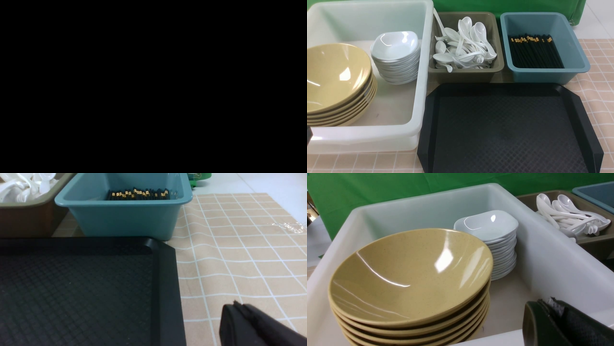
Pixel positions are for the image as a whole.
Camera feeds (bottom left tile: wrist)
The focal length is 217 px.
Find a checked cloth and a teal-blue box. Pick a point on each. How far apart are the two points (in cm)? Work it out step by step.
Checked cloth: at (240, 252), depth ≈ 39.1 cm
Teal-blue box: at (124, 218), depth ≈ 37.9 cm
Difference in the image plane ≈ 21.3 cm
Depth difference = 39.1 − 37.9 = 1.2 cm
Total distance = √(difference in the image plane² + depth difference²) = √(21.3² + 1.2²) = 21.3 cm
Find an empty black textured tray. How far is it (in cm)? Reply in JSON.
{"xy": [71, 288], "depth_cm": 32.5}
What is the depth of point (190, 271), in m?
0.35
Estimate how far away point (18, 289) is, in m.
0.33
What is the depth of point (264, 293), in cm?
31.4
